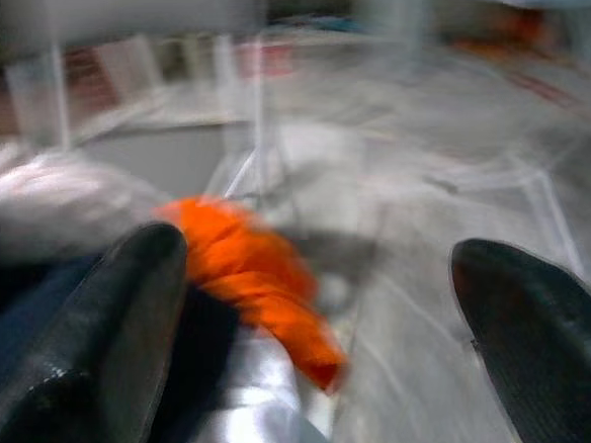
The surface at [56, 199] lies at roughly 222 millimeters from the camera.
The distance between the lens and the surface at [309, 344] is 282 millimeters.
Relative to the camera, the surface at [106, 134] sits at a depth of 901 millimeters.
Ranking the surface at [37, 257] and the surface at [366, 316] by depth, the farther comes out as the surface at [366, 316].
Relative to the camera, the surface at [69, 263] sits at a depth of 221 millimeters.
